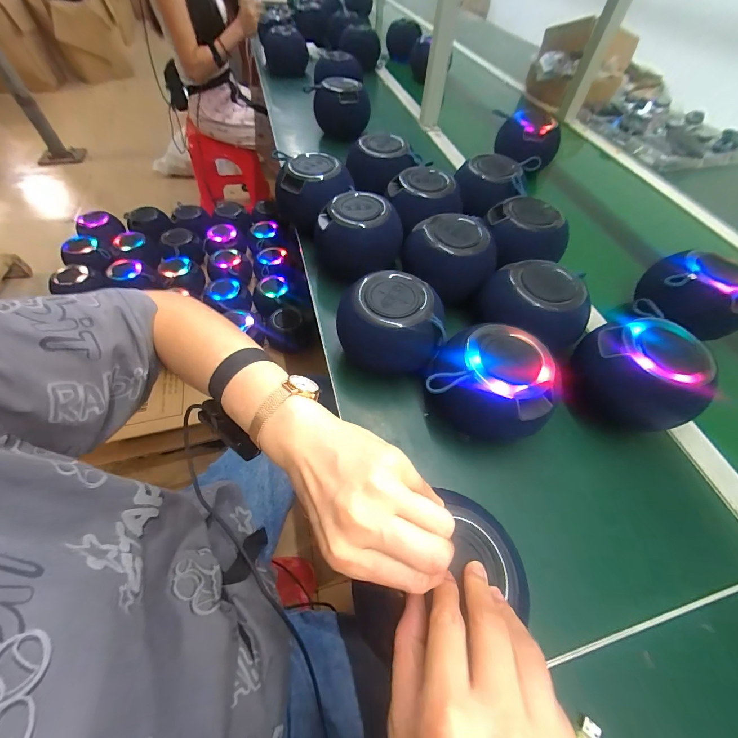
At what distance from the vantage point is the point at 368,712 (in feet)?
1.403

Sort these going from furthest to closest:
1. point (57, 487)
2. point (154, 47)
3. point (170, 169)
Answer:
point (170, 169), point (154, 47), point (57, 487)

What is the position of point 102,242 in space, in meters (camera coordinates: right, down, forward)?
(-0.830, -0.394, 1.012)

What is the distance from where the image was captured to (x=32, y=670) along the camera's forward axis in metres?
0.168

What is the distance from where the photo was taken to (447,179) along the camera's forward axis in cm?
52.6

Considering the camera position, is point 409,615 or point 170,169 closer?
point 409,615

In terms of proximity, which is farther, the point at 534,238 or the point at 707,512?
the point at 534,238

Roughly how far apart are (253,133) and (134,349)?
4.974 feet

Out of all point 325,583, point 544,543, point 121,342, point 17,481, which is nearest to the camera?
point 17,481

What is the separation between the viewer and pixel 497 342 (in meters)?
0.348

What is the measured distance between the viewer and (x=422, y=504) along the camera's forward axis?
0.197m

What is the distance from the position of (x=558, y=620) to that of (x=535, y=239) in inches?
18.89

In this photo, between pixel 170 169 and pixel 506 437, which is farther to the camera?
pixel 170 169

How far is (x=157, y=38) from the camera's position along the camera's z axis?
118.9 cm

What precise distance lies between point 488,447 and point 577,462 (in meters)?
0.107

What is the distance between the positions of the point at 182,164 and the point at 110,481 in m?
2.342

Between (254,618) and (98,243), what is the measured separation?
3.822 ft

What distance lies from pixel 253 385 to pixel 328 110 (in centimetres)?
80.6

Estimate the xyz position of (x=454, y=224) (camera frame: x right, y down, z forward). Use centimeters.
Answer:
(12.3, -20.8, 46.7)

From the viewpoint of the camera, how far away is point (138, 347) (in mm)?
294

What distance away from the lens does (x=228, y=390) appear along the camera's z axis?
26.4 centimetres

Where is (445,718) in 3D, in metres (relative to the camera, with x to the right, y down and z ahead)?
(0.032, 0.145, 0.135)

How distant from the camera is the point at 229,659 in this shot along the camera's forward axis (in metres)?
0.285
